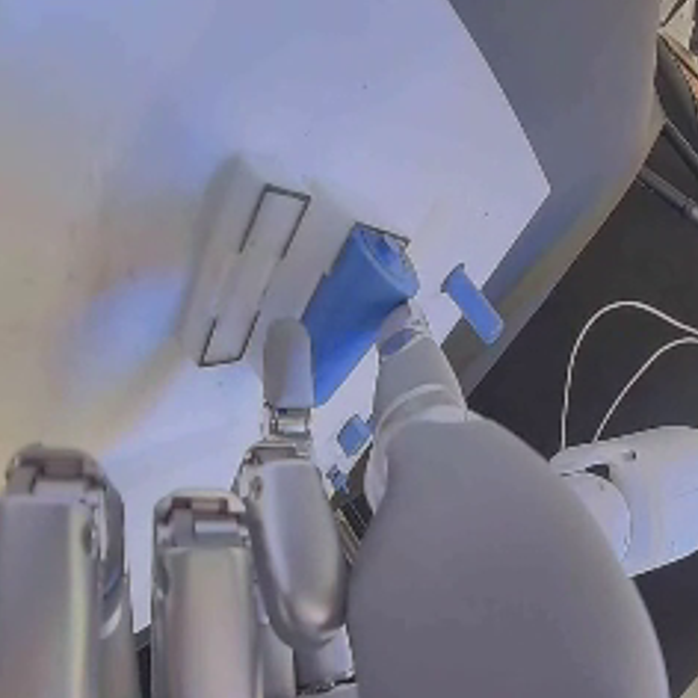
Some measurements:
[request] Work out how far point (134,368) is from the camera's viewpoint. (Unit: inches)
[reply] approximately 4.9 in
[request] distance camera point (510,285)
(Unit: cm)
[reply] approximately 41.5 cm
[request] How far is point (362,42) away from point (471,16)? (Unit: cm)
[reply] approximately 5.4 cm
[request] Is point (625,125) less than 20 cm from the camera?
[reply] no
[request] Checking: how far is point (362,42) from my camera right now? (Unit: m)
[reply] approximately 0.111 m
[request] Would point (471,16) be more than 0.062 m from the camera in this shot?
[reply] yes
